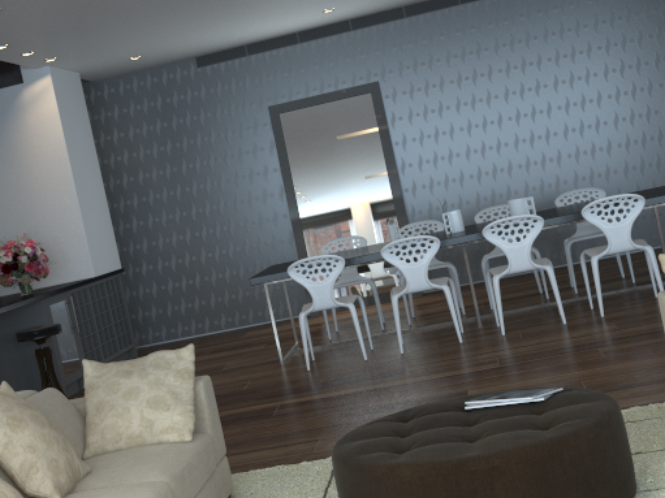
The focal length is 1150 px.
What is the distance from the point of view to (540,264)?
8.53 m

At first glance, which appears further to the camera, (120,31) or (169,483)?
(120,31)

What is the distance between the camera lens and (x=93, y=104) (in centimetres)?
1257

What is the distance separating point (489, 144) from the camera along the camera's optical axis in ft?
40.0

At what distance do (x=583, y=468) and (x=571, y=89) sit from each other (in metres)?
8.69

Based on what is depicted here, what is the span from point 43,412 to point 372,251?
189 inches

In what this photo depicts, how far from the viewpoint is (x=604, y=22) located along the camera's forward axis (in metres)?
12.0

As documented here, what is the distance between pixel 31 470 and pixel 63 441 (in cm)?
27

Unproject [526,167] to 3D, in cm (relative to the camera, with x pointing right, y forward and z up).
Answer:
(199, 1218, 85)

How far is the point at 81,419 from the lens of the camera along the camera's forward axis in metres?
5.03

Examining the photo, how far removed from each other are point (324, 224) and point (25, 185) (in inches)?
127

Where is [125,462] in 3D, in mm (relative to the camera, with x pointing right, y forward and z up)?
(-832, 4597, -860)

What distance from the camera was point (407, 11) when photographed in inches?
479

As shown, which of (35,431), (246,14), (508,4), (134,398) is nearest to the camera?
(35,431)

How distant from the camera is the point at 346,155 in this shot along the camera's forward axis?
12.3 meters

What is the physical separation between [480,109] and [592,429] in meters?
8.53

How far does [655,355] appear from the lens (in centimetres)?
667

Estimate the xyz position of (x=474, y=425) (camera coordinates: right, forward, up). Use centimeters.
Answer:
(52, 432, -65)

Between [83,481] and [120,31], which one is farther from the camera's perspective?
[120,31]

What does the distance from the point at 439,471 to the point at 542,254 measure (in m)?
8.64

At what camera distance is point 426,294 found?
40.0 feet

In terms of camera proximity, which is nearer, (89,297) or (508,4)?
(89,297)

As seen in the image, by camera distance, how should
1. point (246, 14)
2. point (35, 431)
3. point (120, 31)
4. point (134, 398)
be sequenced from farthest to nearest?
point (246, 14)
point (120, 31)
point (134, 398)
point (35, 431)
